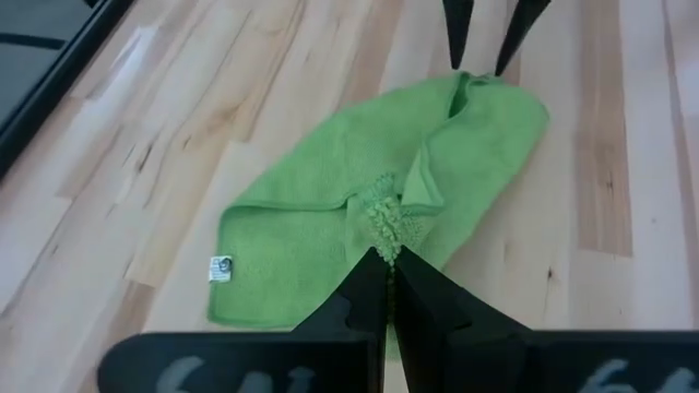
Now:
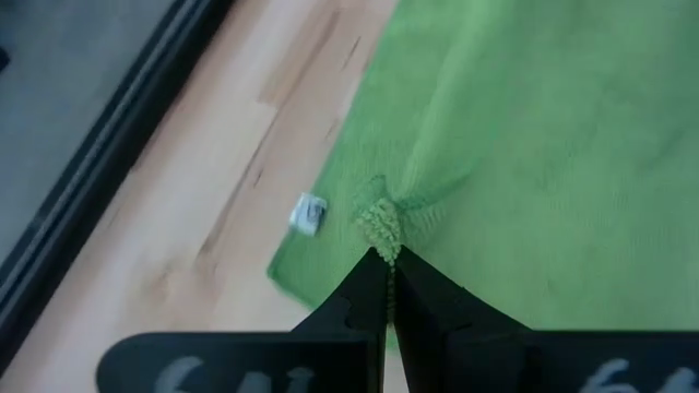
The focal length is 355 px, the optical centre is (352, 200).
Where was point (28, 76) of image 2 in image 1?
out of view
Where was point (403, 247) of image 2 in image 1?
on the gripper
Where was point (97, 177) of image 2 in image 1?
out of view
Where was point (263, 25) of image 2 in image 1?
[66, 138]
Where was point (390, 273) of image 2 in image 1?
on the gripper
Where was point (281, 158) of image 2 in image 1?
[72, 235]
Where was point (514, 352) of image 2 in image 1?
on the gripper
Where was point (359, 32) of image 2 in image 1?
[134, 140]
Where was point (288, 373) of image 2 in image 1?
on the gripper
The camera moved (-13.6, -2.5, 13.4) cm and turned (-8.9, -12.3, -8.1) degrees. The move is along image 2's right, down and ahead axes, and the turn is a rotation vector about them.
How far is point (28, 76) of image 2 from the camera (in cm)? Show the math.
Same point in image 1: out of view, so can't triangulate
Estimated depth ≈ 183.1 cm
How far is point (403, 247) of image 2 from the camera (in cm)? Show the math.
Same point in image 1: it moves with the camera, so can't triangulate
Estimated depth ≈ 10.4 cm
